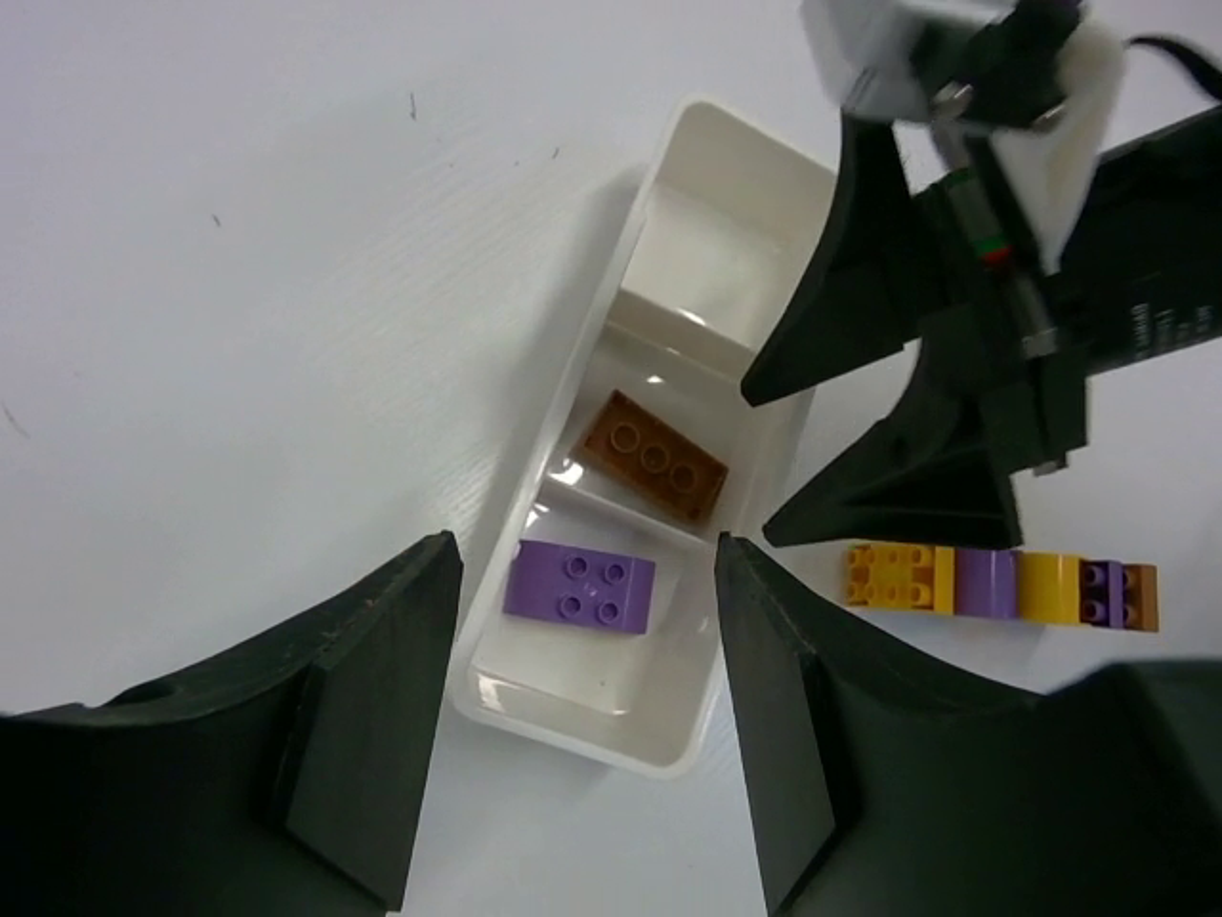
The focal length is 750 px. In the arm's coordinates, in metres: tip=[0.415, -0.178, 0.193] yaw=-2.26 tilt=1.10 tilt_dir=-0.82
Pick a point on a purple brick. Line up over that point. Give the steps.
Purple brick: pixel (562, 583)
Where the gripper would land: (495, 588)
Offset right in the picture: about 0.025 m
Offset up in the picture: about 0.001 m
Picture right, in the arm's axes = (cos(yaw), sin(yaw)) = (cos(-2.26), sin(-2.26)) = (-0.636, -0.772)
Picture up, in the arm's axes = (-sin(yaw), cos(yaw)) = (0.772, -0.636)
Move = offset right * picture right + offset up * picture up = 0.025 * (-0.636, -0.772) + 0.001 * (0.772, -0.636) = (-0.015, -0.020) m
Goal = tip + move = (0.415, -0.178) + (-0.015, -0.020) = (0.400, -0.198) m
Distance to move = sqrt((-0.015)^2 + (-0.020)^2) = 0.025 m
Already lined up (within 0.02 m)? 0.025 >= 0.02, so no
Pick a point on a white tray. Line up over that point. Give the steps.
White tray: pixel (732, 205)
Where the gripper would land: (495, 588)
Offset right in the picture: about 0.112 m
Offset up in the picture: about 0.190 m
Picture right, in the arm's axes = (cos(yaw), sin(yaw)) = (cos(-2.26), sin(-2.26)) = (-0.636, -0.772)
Picture up, in the arm's axes = (-sin(yaw), cos(yaw)) = (0.772, -0.636)
Move = offset right * picture right + offset up * picture up = 0.112 * (-0.636, -0.772) + 0.190 * (0.772, -0.636) = (0.075, -0.207) m
Goal = tip + move = (0.415, -0.178) + (0.075, -0.207) = (0.490, -0.385) m
Distance to move = sqrt(0.075^2 + (-0.207)^2) = 0.220 m
Already lined up (within 0.02 m)? 0.220 >= 0.02, so no
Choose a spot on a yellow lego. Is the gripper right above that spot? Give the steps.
Yellow lego: pixel (888, 574)
Where the gripper would land: (495, 588)
Offset right in the picture: about 0.175 m
Offset up in the picture: about 0.006 m
Picture right, in the arm's axes = (cos(yaw), sin(yaw)) = (cos(-2.26), sin(-2.26)) = (-0.636, -0.772)
Picture up, in the arm's axes = (-sin(yaw), cos(yaw)) = (0.772, -0.636)
Move = offset right * picture right + offset up * picture up = 0.175 * (-0.636, -0.772) + 0.006 * (0.772, -0.636) = (-0.107, -0.139) m
Goal = tip + move = (0.415, -0.178) + (-0.107, -0.139) = (0.308, -0.317) m
Distance to move = sqrt((-0.107)^2 + (-0.139)^2) = 0.175 m
Lined up (within 0.02 m)? 0.175 >= 0.02, so no
